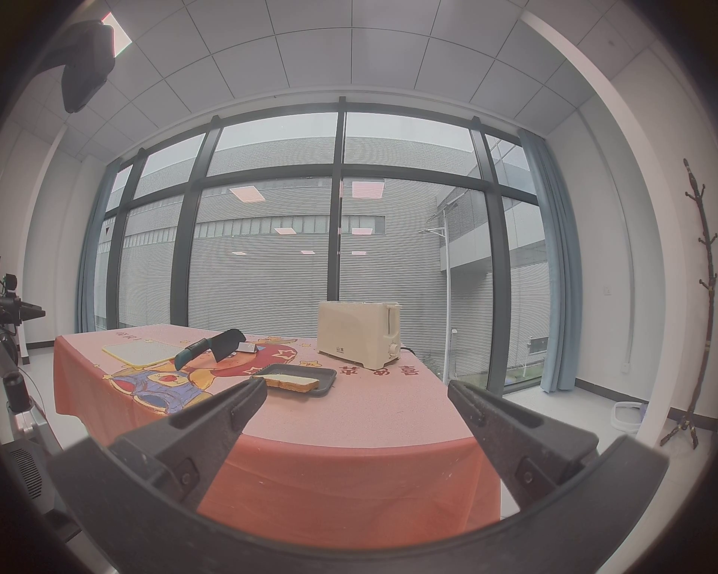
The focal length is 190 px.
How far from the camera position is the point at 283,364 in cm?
42.2

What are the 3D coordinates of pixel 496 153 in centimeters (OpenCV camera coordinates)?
(147.1, -142.4, 154.4)

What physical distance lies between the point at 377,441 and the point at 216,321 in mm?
1786

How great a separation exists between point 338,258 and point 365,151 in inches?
40.54

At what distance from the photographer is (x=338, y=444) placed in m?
0.191

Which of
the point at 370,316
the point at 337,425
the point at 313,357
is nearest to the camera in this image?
the point at 337,425

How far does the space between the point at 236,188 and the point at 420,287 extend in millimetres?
1876

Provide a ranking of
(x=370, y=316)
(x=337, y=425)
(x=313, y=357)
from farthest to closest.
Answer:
1. (x=313, y=357)
2. (x=370, y=316)
3. (x=337, y=425)

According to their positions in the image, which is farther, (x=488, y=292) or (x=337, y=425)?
(x=488, y=292)

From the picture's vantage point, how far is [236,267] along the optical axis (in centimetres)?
148.5

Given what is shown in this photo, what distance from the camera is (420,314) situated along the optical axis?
1481 mm

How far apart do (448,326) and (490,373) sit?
63.7 cm

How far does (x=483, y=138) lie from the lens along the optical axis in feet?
4.841

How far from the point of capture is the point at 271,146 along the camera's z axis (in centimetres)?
153.5

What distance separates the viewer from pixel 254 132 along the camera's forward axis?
154.6 centimetres

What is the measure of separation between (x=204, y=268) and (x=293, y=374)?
170.4 centimetres

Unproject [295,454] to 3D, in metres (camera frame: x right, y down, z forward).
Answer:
(-0.074, 0.198, 0.177)

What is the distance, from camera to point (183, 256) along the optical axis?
4.623 feet

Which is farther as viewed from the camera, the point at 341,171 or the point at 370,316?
the point at 341,171

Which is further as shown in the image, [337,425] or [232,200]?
[232,200]

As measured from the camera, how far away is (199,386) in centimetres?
27.3

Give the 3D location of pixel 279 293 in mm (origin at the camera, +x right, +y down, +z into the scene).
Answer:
(-623, 53, 1474)

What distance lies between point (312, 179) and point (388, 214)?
729 mm
